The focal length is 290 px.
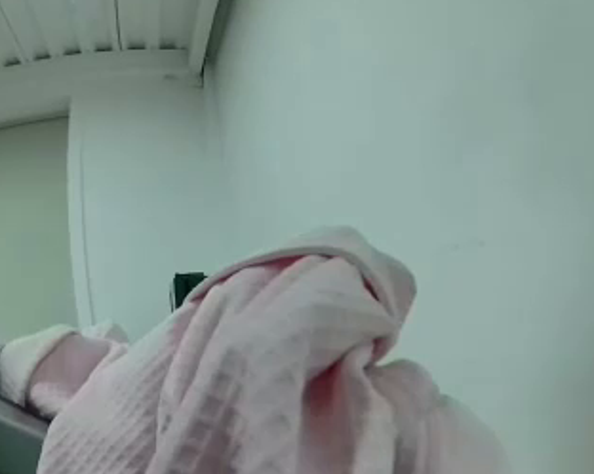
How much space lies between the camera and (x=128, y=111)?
5.780ft

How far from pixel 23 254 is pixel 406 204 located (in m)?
2.19

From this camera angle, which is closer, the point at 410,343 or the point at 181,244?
the point at 410,343

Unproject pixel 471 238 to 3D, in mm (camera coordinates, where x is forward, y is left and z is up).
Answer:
(414, -258, 8)

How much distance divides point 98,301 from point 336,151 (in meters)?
1.54

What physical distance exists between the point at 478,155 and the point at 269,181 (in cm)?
76.0

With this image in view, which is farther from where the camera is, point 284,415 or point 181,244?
point 181,244

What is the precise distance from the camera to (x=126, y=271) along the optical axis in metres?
1.53

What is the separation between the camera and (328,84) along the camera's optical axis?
77.6 centimetres

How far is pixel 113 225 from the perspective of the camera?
156.3 cm

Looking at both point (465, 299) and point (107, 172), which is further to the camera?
point (107, 172)

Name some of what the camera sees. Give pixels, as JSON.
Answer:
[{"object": "waffle-textured cloth", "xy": [250, 463]}]

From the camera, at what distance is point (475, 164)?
0.41 meters

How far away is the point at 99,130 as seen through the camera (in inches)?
65.42

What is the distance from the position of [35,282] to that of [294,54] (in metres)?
1.95

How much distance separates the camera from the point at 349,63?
27.53 inches

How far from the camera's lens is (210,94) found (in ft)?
6.39

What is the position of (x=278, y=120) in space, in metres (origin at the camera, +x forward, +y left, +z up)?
(1.029, 0.056, 0.409)
